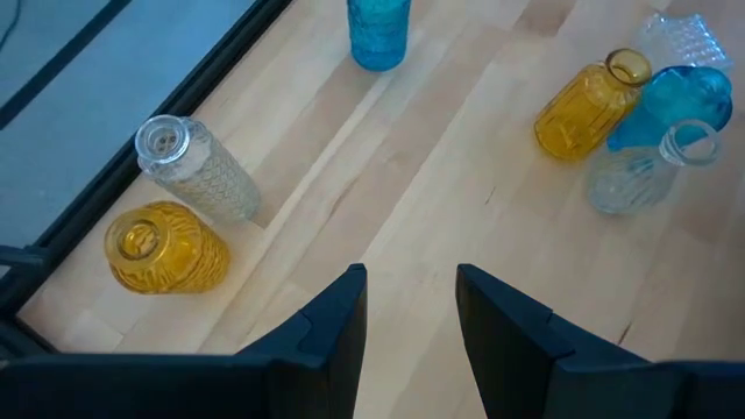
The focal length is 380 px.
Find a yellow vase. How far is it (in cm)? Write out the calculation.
Location: (594, 103)
Edges: (572, 82), (617, 124)
Apparent span = sqrt((617 - 572)**2 + (124 - 82)**2) = 62 px
Real span ~ 5.2 cm
Depth = focal length * real span / apparent span = 380 * 5.2 / 62 = 31.9 cm
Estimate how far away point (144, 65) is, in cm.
142.0
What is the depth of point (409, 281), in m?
0.352
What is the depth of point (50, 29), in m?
1.513
